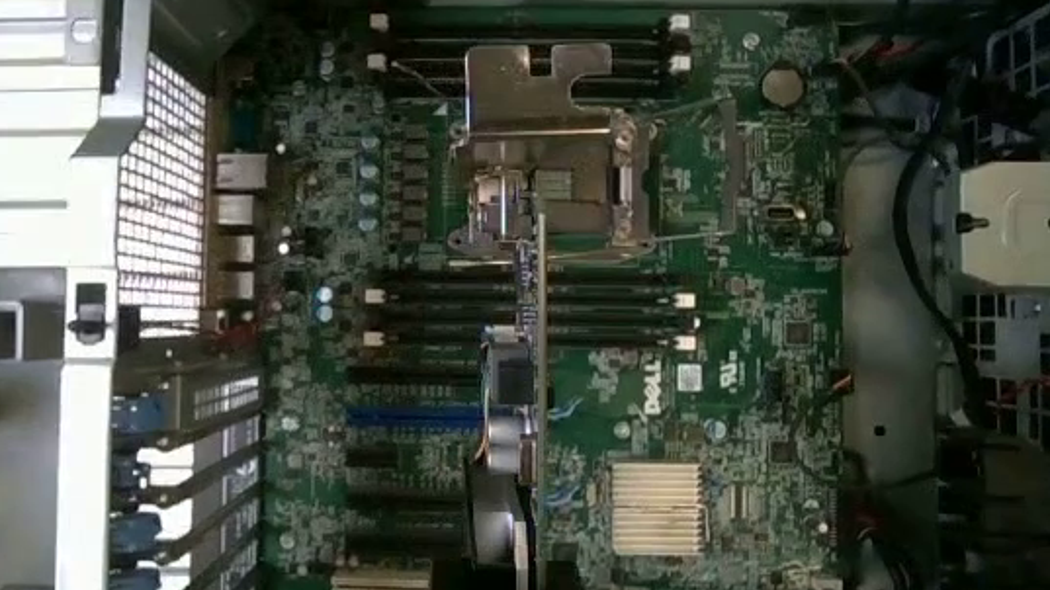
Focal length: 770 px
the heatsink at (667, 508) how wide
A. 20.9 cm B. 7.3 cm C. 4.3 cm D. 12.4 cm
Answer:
C. 4.3 cm
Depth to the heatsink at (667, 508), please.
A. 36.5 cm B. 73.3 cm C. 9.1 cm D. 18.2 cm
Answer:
A. 36.5 cm
